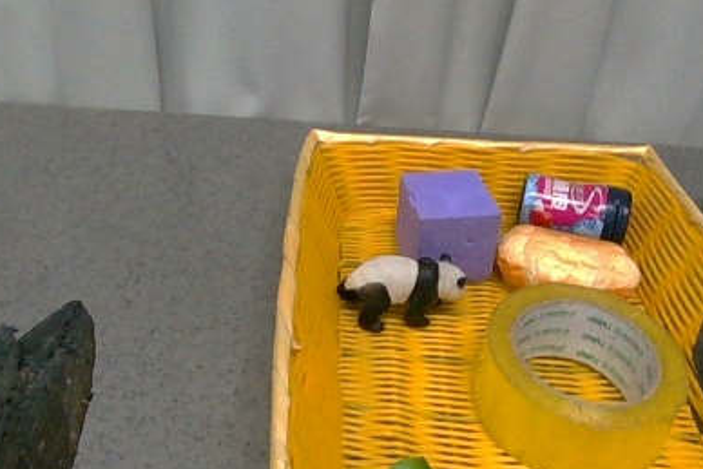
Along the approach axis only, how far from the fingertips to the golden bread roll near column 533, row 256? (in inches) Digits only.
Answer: 12.8
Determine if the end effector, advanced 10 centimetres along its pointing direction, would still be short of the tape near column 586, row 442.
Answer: Yes
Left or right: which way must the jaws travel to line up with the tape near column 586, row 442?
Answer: right
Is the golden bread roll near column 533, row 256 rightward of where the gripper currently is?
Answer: Yes
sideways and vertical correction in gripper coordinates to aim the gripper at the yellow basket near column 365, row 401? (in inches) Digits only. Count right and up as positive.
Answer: 0.7, -10.1
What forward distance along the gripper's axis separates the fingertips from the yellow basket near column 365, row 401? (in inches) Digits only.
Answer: 9.2
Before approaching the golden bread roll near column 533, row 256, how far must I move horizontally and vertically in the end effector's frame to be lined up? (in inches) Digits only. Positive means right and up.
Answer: 5.3, -8.4
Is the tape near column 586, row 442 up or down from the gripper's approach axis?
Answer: down
